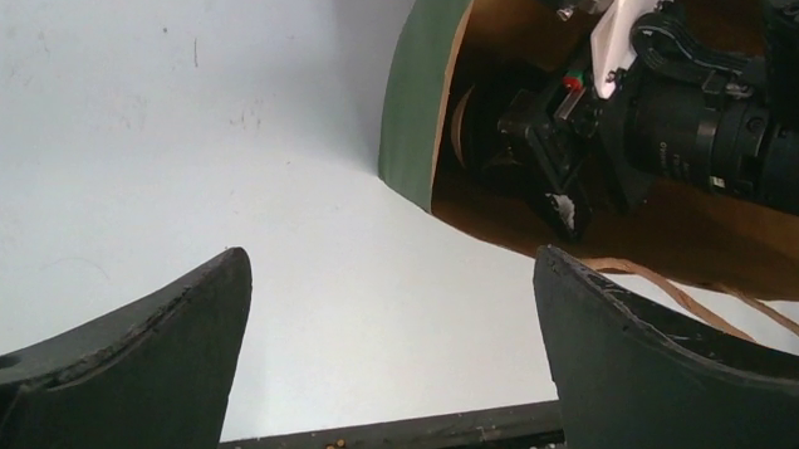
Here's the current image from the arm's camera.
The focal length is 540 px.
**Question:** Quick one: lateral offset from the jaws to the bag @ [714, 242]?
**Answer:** Just about 0.183 meters right.

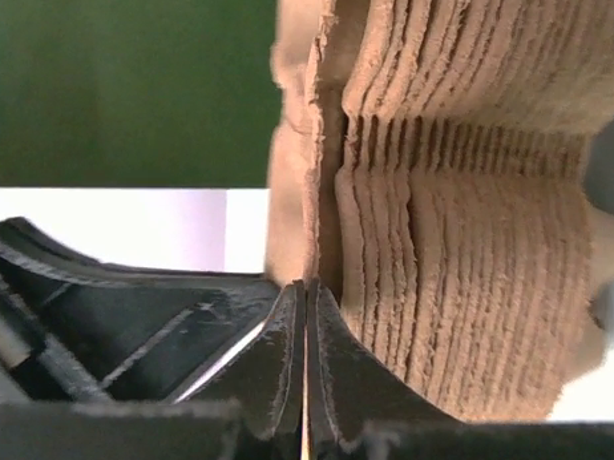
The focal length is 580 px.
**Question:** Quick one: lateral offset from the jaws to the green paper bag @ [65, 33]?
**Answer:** Just about 0.118 meters left.

